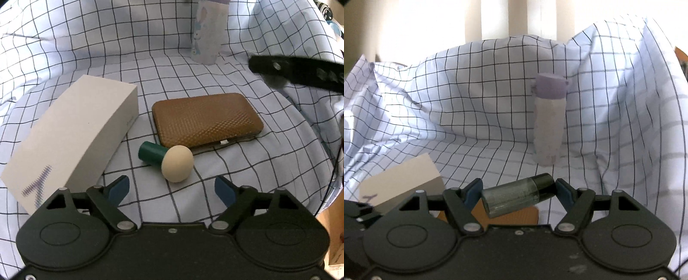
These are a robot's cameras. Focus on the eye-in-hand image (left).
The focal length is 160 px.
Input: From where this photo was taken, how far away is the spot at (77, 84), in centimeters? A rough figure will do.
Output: 17 cm
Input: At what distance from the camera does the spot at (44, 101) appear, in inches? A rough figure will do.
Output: 9 in
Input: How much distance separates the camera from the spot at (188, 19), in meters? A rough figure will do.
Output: 0.29 m
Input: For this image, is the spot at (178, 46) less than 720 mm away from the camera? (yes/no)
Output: yes
